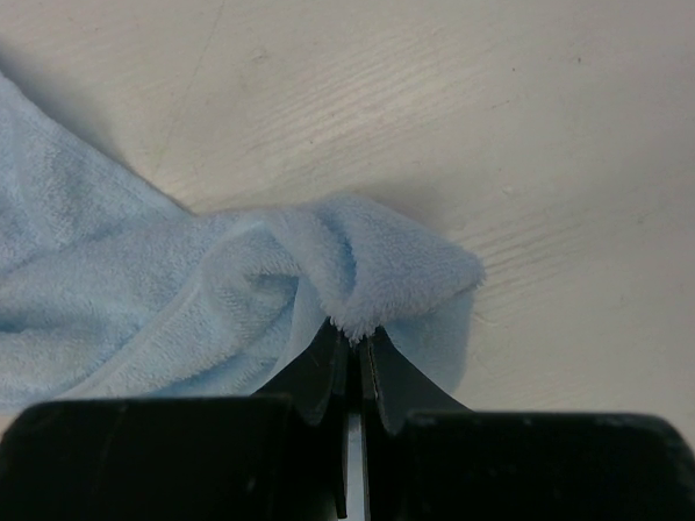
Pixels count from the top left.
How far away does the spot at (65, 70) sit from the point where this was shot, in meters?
0.188
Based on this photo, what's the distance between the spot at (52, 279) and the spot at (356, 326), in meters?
0.135
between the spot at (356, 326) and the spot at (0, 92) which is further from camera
spot at (0, 92)
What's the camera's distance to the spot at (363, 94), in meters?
0.185
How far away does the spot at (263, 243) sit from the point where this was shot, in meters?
0.180
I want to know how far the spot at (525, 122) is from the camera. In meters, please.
0.183
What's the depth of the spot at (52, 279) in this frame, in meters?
0.184
